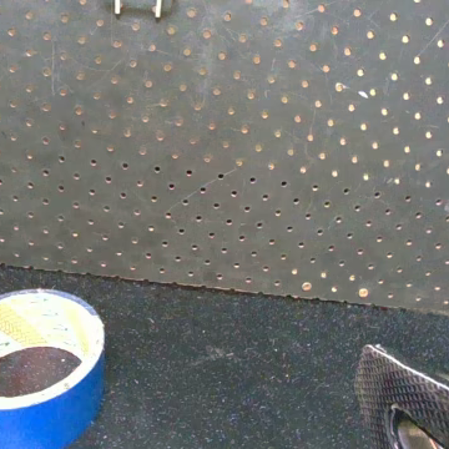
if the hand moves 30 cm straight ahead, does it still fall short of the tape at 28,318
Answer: No.
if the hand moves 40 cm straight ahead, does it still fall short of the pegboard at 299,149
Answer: No.
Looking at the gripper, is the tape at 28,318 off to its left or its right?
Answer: Left.
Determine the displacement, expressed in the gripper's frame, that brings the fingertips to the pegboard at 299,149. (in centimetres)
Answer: 10.0 cm right, 2.5 cm down, 24.7 cm forward.
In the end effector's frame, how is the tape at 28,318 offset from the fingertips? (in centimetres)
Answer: 9.6 cm left, 10.7 cm down, 13.5 cm forward.
